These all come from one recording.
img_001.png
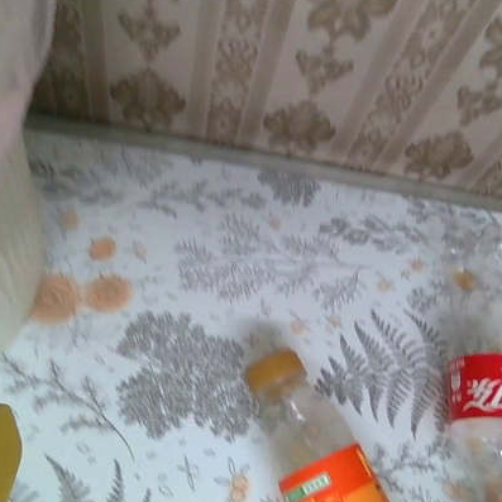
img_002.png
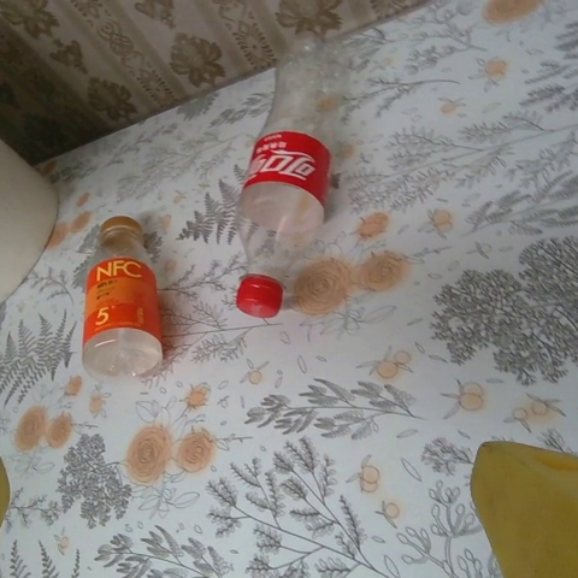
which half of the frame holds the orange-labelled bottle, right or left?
Left
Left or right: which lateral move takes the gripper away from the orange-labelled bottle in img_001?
Left
